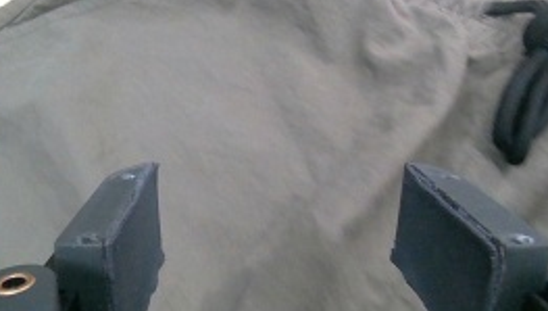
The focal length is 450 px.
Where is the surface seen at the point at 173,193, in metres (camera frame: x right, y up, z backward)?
(-0.041, -0.015, -0.183)

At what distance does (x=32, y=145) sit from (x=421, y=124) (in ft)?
0.55

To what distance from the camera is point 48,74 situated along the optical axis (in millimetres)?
208

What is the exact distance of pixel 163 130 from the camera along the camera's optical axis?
0.654 ft

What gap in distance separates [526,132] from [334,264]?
89 mm

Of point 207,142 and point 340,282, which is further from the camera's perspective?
point 207,142

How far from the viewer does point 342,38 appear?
8.86 inches

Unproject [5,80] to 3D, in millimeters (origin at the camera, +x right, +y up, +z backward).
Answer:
(-126, 35, -204)

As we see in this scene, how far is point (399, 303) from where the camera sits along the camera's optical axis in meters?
0.16

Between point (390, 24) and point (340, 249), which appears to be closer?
point (340, 249)

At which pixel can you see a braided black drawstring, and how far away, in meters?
(544, 65), 0.190 meters

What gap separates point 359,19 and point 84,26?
13.8cm

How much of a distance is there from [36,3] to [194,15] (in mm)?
81

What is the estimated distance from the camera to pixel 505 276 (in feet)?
0.24

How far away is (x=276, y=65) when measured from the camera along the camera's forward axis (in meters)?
0.22

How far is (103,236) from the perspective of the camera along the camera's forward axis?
70 millimetres

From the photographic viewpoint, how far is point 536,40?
196 millimetres

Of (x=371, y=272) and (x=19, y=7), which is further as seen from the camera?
(x=19, y=7)
